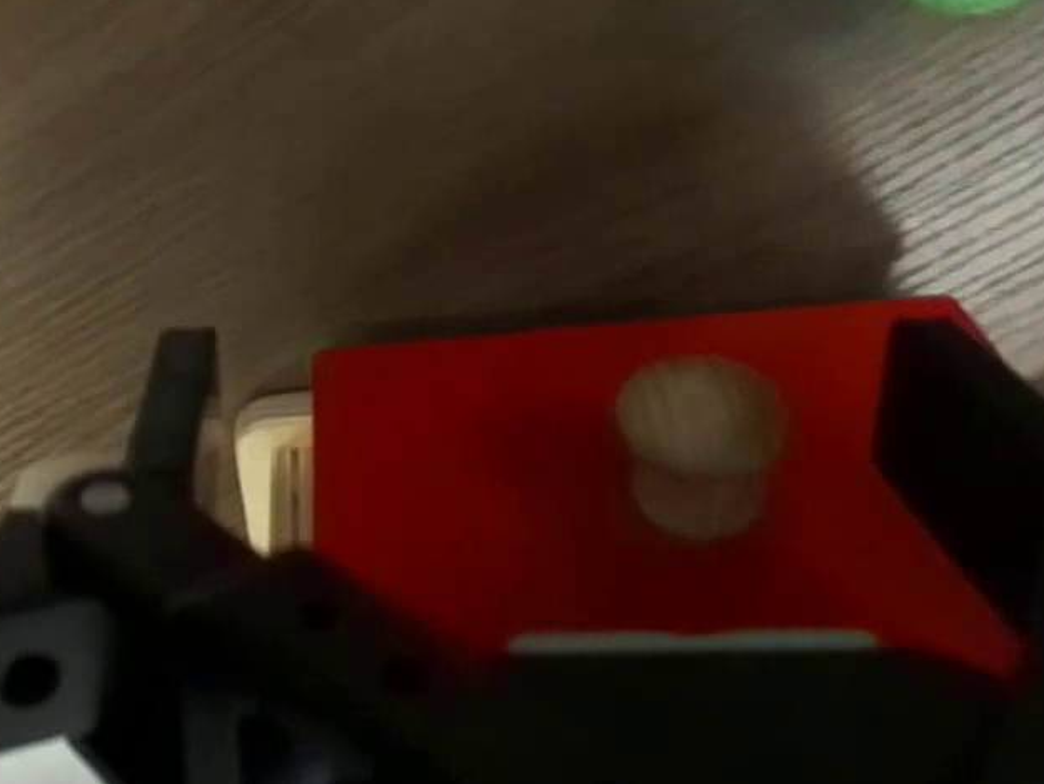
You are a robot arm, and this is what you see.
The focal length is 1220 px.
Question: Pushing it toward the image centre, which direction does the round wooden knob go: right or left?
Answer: Left

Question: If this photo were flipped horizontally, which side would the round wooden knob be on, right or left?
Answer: Left

